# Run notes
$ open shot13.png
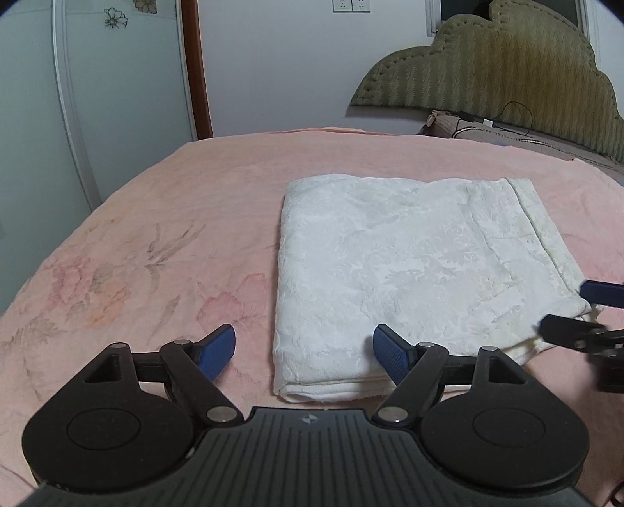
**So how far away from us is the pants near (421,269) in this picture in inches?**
~8.1 inches

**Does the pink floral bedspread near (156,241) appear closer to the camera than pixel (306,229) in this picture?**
No

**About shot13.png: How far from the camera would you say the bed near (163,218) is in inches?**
~12.8 inches

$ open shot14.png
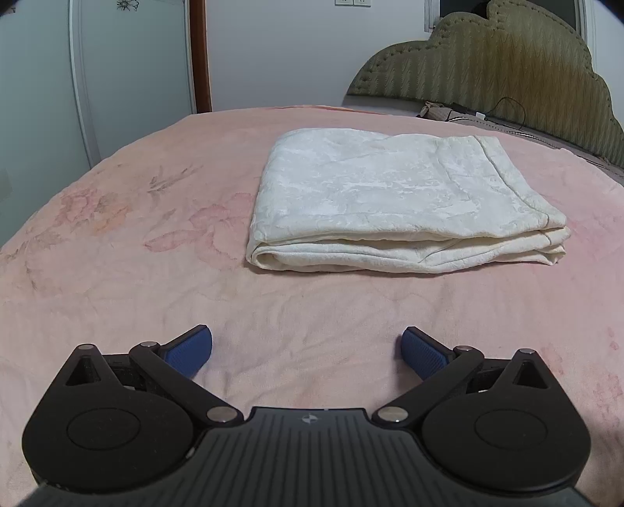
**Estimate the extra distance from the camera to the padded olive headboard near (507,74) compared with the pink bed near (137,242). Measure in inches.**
~30.6 inches

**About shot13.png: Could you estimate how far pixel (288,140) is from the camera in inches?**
~22.0 inches

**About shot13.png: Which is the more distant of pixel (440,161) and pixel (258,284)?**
Pixel (440,161)

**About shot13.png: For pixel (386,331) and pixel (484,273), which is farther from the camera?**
Pixel (484,273)

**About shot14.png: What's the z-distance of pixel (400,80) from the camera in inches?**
~45.4 inches

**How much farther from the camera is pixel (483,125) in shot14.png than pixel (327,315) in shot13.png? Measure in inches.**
30.7 inches

